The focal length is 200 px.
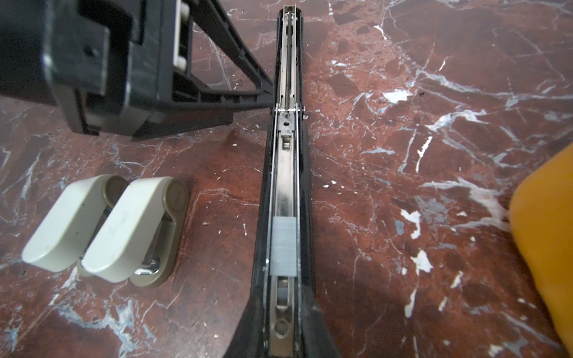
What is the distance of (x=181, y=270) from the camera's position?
0.436 ft

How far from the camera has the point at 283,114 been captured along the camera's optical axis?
0.142 metres

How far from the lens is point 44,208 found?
0.590 feet

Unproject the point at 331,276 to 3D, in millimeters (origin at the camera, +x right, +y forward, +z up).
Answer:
(30, 116, -52)

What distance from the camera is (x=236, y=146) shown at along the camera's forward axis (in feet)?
0.569

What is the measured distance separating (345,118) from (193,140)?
135 millimetres

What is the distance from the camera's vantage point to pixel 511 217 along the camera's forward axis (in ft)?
0.349

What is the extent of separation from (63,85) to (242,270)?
112 mm

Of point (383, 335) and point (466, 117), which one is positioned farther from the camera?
point (466, 117)

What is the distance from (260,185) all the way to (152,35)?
100 millimetres

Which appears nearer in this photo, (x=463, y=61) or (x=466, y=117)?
(x=466, y=117)

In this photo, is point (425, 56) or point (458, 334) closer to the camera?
point (458, 334)

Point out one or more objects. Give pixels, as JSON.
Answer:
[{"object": "long black stapler", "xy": [287, 173]}]

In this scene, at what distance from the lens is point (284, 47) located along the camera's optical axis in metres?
0.178

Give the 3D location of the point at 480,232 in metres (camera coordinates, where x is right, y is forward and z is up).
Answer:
(0.114, 0.114, -0.027)

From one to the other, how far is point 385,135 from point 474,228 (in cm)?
7.6

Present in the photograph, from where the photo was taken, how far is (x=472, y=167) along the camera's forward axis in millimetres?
131

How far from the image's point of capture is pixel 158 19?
77 mm
